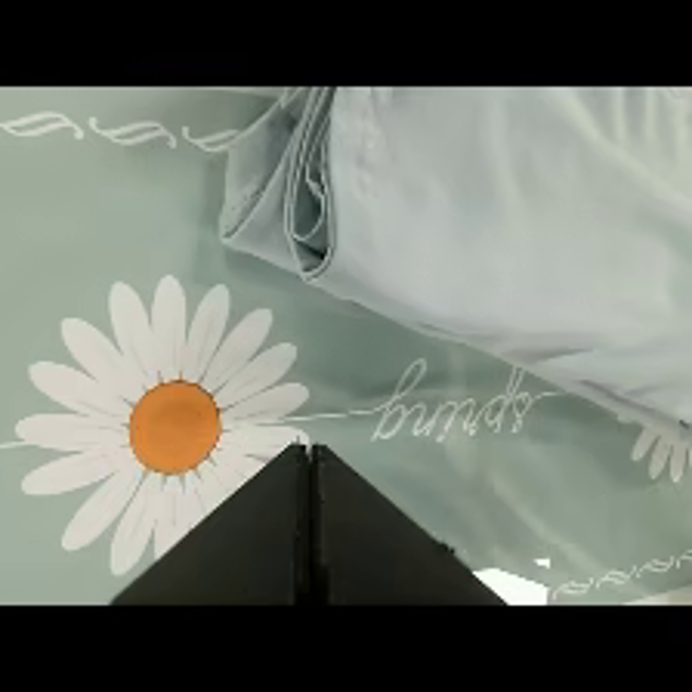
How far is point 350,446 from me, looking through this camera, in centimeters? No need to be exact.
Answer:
34
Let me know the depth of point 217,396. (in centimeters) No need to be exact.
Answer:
30
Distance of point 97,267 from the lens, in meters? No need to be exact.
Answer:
0.28
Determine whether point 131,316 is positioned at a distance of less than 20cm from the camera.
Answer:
No
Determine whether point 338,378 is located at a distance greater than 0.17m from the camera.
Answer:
Yes
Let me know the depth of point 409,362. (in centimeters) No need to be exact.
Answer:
35
